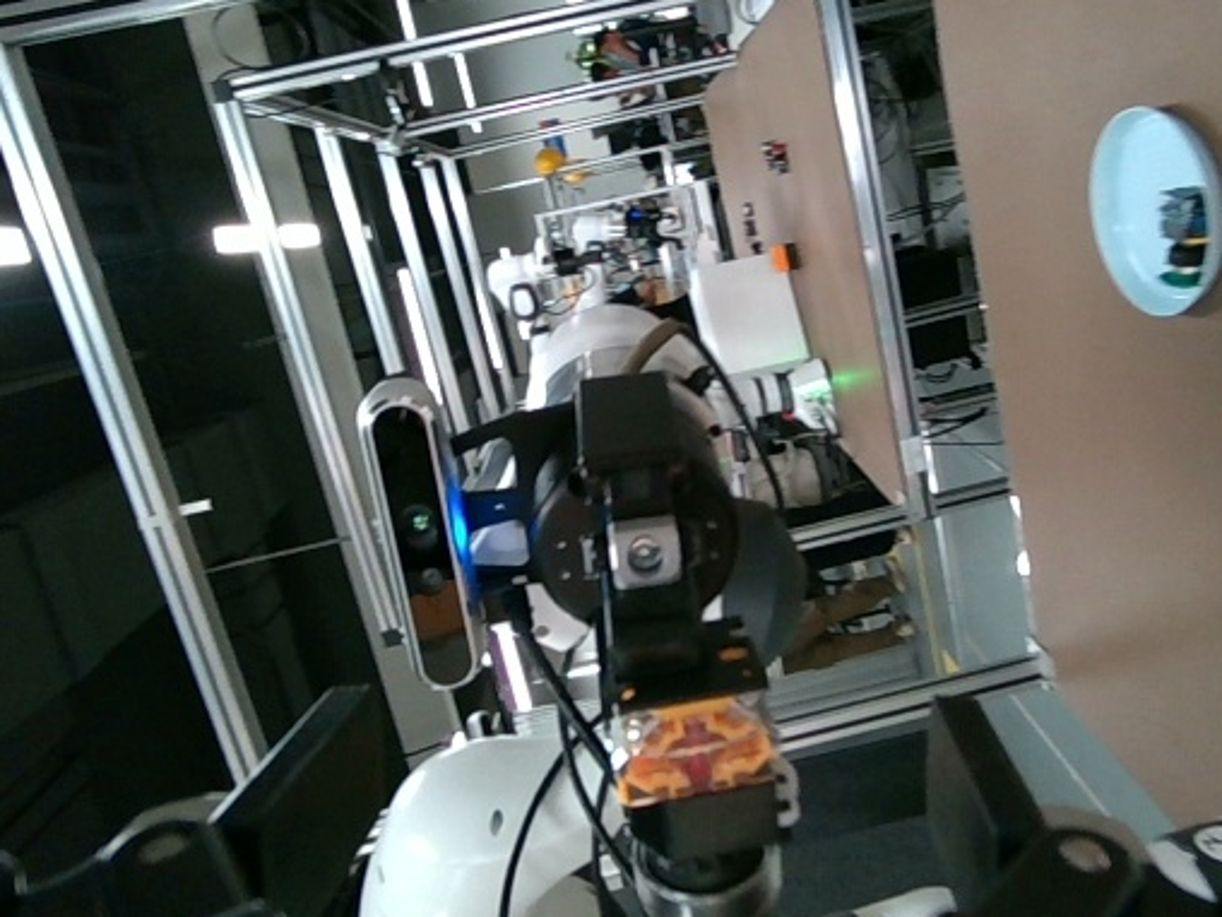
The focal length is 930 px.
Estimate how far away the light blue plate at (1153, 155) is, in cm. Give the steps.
Physical size: about 17.8 cm
Edge pixels: (1158, 109), (1158, 314)
Size in pixels = 314 - 109 = 205 px
Distance from the camera = focal length * physical size / size in pixels = 930 * 17.8 / 205 = 80.8 cm
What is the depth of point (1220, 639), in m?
0.88
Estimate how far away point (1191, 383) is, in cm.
84.0
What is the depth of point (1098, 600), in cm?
115.0
